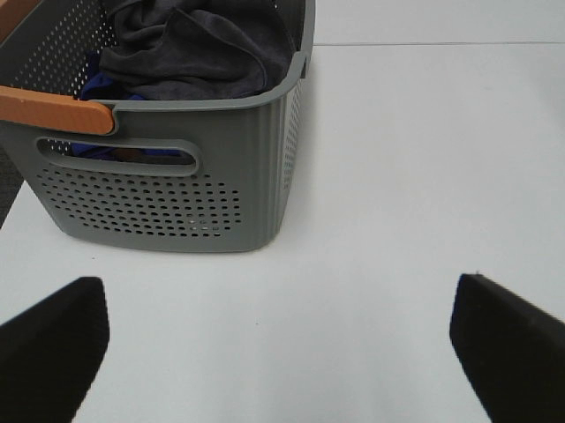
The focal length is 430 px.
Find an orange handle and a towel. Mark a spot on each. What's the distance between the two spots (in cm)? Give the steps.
Orange handle: pixel (53, 111), depth ≈ 28.4 cm
Towel: pixel (203, 53), depth ≈ 48.1 cm
Offset in the image plane ≈ 11.8 cm
Depth offset = 48.1 − 28.4 = 19.7 cm
Total distance = √(offset in the image plane² + depth offset²) = √(11.8² + 19.7²) = 23.0 cm
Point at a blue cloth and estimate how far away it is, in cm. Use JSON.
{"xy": [101, 87], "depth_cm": 48.9}
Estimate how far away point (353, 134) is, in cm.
55.7
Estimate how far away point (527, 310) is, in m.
0.096
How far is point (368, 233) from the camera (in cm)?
45.1
